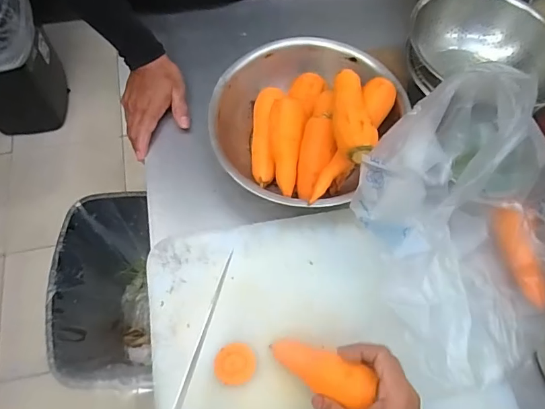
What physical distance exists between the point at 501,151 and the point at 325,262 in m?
0.233

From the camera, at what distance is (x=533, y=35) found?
24.72 inches

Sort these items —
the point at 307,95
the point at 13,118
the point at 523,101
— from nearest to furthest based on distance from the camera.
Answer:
the point at 523,101 → the point at 307,95 → the point at 13,118

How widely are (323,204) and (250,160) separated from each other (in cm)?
14.2

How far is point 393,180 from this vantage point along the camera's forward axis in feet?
1.473

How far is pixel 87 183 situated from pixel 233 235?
1.183 metres

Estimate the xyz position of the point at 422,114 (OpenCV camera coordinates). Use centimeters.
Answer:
(15.6, -9.4, 45.0)

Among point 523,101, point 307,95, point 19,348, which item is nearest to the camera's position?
point 523,101

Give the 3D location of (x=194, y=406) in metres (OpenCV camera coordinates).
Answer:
(-0.085, 0.220, 0.469)

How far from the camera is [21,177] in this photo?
4.940ft

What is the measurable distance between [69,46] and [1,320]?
98.8cm

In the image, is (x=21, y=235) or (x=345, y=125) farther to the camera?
(x=21, y=235)

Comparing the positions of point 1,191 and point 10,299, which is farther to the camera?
point 1,191

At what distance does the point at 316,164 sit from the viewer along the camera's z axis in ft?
1.843

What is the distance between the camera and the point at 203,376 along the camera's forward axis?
0.484 m

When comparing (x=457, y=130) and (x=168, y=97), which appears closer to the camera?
(x=457, y=130)

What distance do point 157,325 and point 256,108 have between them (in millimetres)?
334

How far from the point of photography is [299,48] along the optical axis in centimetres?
64.5

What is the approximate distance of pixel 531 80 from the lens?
428 mm

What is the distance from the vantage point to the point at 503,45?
0.656 meters

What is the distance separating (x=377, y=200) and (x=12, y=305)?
1287mm

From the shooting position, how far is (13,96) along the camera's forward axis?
56.29 inches

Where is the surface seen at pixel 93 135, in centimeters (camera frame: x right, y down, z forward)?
(-66.1, -25.5, 159.5)
